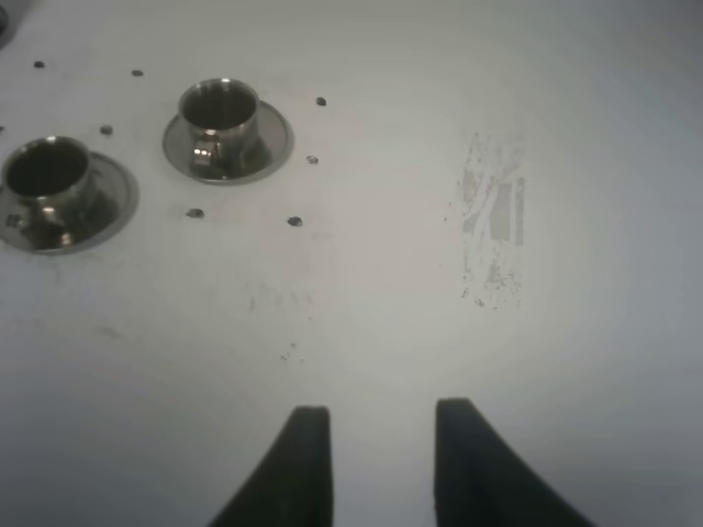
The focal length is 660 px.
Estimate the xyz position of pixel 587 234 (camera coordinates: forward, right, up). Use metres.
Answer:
(0.452, 0.161, 0.023)

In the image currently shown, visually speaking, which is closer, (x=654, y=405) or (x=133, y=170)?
(x=654, y=405)

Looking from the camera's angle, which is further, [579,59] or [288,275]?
[579,59]

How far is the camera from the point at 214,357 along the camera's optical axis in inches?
15.49

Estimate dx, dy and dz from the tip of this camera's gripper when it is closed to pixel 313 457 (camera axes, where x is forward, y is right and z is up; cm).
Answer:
(-2.4, -1.0, 0.3)

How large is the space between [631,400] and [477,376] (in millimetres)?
86

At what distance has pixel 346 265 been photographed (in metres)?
0.436

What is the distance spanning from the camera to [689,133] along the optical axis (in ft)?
1.677

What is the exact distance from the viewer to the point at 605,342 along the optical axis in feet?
1.317

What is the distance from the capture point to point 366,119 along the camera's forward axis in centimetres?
52.3

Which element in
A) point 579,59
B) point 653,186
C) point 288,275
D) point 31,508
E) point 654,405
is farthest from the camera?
point 579,59

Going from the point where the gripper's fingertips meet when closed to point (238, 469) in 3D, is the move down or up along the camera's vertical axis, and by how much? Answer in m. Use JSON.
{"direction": "down", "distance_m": 0.076}

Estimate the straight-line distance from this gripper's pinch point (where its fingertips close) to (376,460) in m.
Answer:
0.248

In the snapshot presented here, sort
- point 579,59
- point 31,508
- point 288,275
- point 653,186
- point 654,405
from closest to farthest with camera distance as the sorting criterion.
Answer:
point 31,508
point 654,405
point 288,275
point 653,186
point 579,59

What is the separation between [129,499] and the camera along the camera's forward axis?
0.343 m

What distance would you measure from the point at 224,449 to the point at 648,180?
348mm

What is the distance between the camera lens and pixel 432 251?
17.42 inches

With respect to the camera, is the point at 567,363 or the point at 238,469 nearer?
the point at 238,469

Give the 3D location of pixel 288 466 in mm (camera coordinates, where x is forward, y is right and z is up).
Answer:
(93, -9, -28)

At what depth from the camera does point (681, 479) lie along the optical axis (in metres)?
0.351

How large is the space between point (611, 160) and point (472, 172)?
0.340 feet

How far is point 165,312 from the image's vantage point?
0.412 metres

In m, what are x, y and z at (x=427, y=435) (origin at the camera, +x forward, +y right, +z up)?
(0.365, 0.043, -0.092)

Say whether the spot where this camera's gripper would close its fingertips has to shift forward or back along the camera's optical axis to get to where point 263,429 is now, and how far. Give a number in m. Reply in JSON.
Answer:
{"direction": "forward", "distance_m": 0.247}

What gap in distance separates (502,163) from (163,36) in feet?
1.040

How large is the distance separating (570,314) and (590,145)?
15.8cm

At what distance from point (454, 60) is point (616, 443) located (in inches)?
13.52
